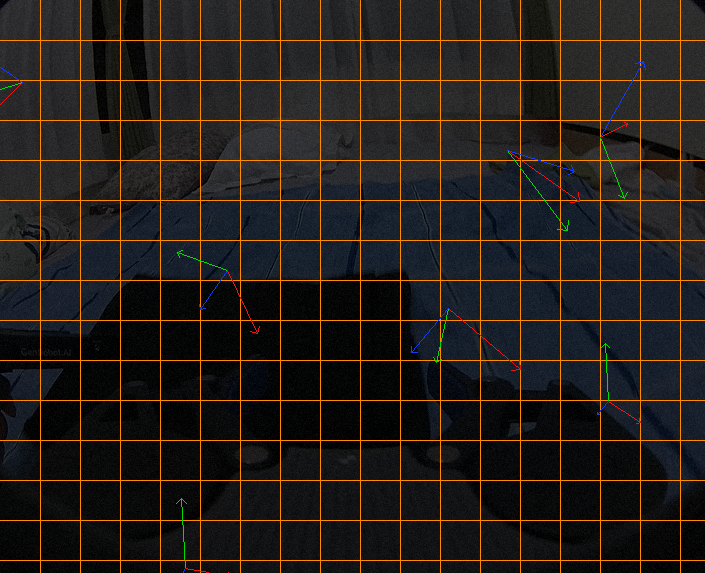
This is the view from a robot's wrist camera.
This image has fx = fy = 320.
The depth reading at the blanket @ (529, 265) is 34.8 centimetres.
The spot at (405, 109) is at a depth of 141.3 centimetres.
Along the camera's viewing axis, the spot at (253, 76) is 136.9 centimetres out.
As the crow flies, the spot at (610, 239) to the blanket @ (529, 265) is 17.9 centimetres.
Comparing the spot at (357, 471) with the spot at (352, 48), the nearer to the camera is the spot at (357, 471).
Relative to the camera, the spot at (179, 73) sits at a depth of 135.4 centimetres.
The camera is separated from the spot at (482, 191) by 58.0 centimetres.
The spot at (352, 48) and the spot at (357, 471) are 163.8 centimetres apart.
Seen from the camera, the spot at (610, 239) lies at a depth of 37.2 centimetres.
